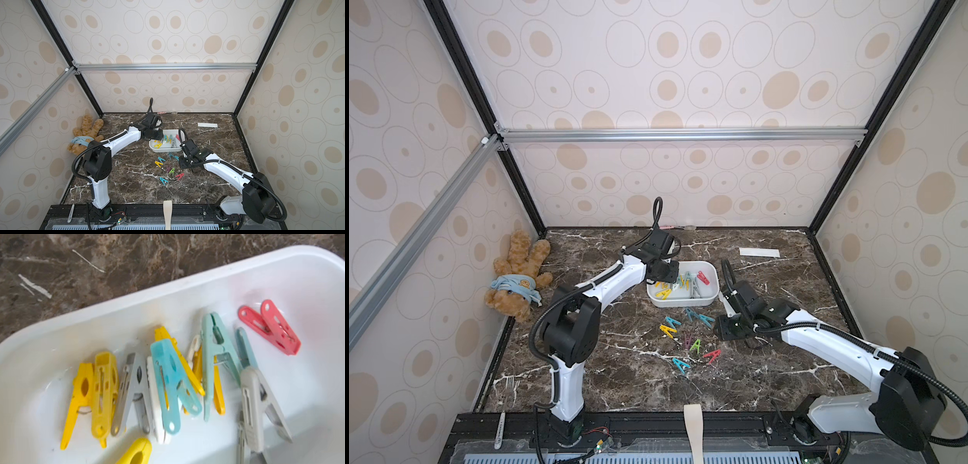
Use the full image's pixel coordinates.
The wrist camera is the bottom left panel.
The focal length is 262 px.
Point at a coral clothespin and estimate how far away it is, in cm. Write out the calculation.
Position in the image: (270, 327)
Edges: (263, 337), (281, 313)
Span in pixels = √((281 - 263)² + (337 - 313)²) = 30 px
Physical span ≈ 2.3 cm
Distance from the camera = focal length × physical span / span in pixels = 262 × 2.3 / 30 = 20.1 cm
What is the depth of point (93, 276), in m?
0.198
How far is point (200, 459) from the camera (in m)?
0.203
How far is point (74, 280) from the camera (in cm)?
19.5
